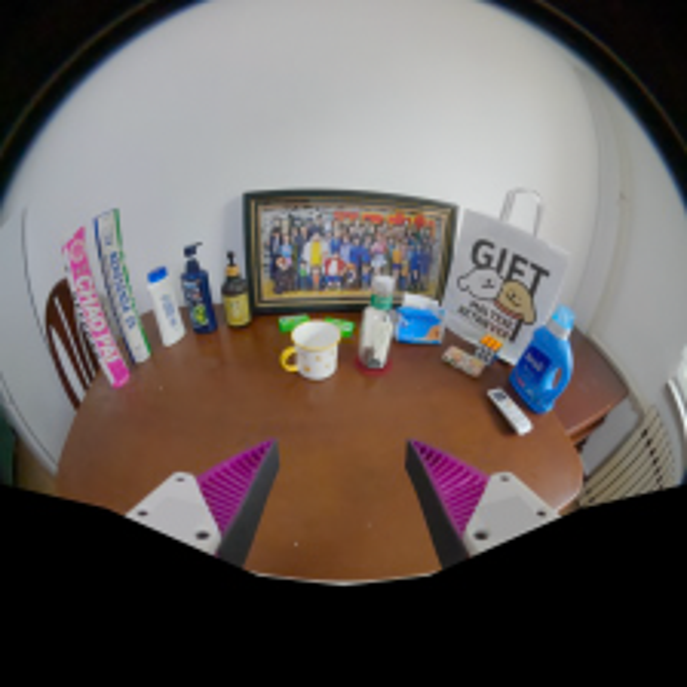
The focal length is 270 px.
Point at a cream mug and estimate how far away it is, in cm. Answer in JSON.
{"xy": [311, 363], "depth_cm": 51.4}
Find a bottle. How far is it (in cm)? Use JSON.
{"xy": [532, 375], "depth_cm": 49.3}
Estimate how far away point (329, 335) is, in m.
0.562
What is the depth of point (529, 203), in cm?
71.7
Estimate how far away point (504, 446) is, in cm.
42.4
